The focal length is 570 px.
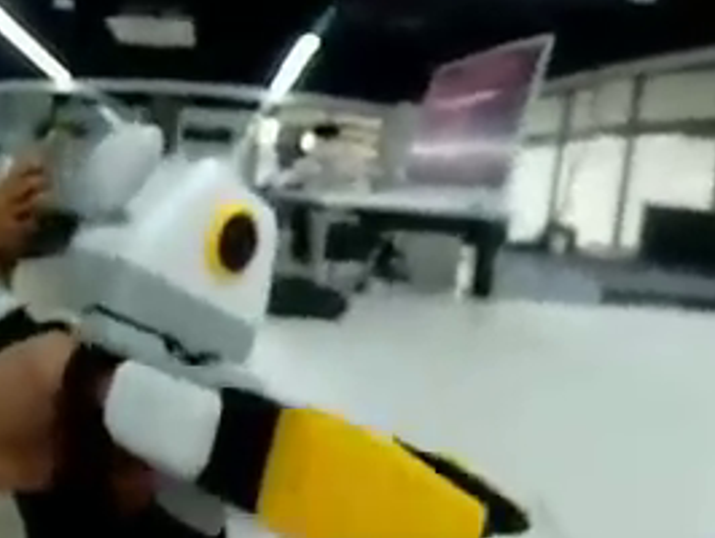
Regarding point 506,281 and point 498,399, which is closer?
point 498,399

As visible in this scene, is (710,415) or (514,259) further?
(514,259)

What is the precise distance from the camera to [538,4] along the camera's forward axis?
2.333ft

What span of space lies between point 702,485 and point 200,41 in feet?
18.526

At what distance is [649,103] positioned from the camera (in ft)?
13.520

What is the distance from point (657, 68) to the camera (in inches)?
158.72

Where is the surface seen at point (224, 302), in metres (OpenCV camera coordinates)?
(-0.049, 0.011, 0.206)

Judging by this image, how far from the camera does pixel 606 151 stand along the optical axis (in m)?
4.522

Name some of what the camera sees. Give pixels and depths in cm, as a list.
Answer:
- screen (482,108): 81.4 cm

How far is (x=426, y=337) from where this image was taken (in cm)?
52.9

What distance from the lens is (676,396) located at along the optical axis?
0.380 metres

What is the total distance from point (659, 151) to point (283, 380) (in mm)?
4448

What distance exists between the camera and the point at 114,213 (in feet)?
0.655

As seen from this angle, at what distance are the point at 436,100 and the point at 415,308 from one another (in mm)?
444

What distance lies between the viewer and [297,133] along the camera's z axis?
226.25 inches

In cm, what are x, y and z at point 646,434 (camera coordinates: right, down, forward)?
(16.9, 9.8, 29.6)

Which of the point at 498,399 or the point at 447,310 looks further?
the point at 447,310

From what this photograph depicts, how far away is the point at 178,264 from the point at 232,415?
78 millimetres
